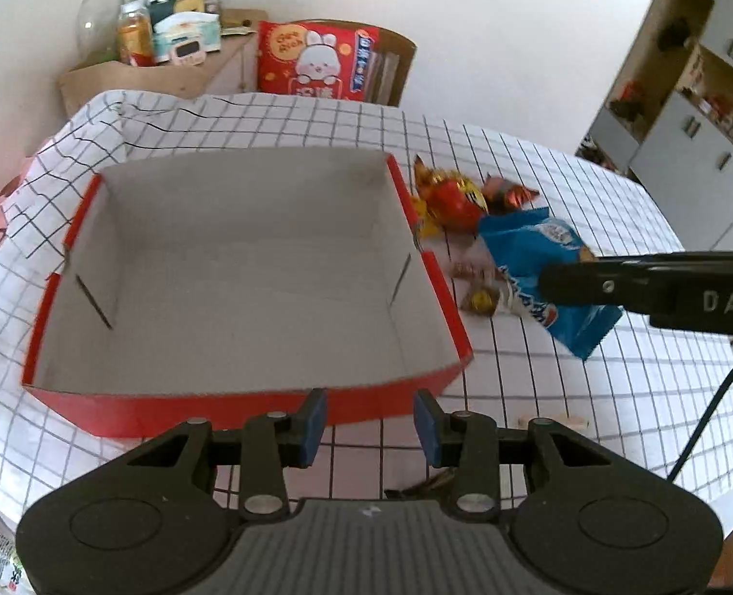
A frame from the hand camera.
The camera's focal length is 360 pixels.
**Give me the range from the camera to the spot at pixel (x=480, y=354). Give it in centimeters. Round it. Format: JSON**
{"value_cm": 33}

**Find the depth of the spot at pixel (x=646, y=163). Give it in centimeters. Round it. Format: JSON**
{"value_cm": 192}

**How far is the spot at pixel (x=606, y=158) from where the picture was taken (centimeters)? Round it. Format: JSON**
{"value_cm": 229}

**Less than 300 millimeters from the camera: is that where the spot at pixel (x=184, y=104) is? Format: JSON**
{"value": false}

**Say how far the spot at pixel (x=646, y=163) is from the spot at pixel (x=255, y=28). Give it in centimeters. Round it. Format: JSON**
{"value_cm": 262}

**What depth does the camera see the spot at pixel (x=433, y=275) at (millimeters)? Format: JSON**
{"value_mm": 244}

